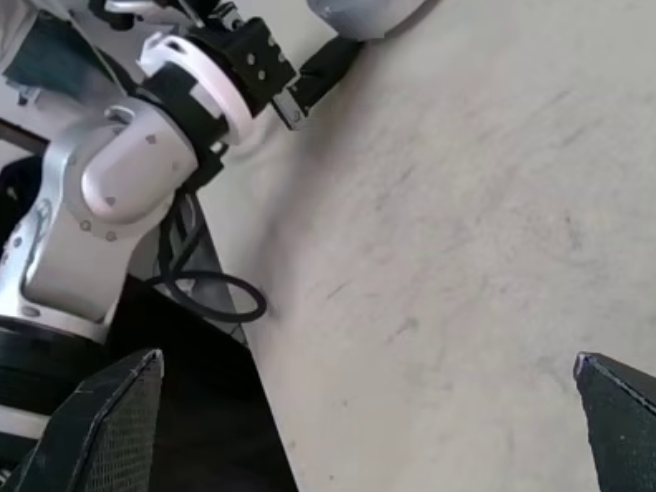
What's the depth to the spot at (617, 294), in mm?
190 mm.
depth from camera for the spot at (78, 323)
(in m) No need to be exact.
0.29 m.
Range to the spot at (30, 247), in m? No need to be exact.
0.29 m.
